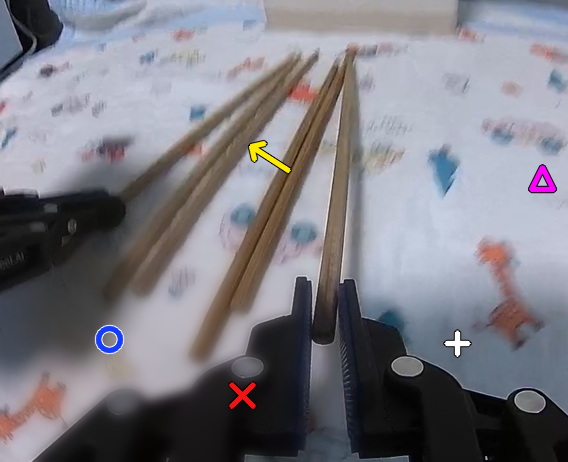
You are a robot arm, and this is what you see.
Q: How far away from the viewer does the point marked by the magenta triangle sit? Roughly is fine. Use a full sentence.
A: The z-distance from the camera to the point marked by the magenta triangle is 18 centimetres.
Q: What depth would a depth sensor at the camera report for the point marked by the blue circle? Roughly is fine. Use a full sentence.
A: The picture puts the point marked by the blue circle at a depth of 16 centimetres.
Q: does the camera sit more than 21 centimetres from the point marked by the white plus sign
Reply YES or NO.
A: NO
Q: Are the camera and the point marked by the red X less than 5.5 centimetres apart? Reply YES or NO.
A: NO
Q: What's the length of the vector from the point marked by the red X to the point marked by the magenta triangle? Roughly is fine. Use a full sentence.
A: As the crow flies, the point marked by the red X to the point marked by the magenta triangle is 19 centimetres.
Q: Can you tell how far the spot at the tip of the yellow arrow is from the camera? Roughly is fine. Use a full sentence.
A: The distance between the lens and the spot at the tip of the yellow arrow is 24 centimetres.
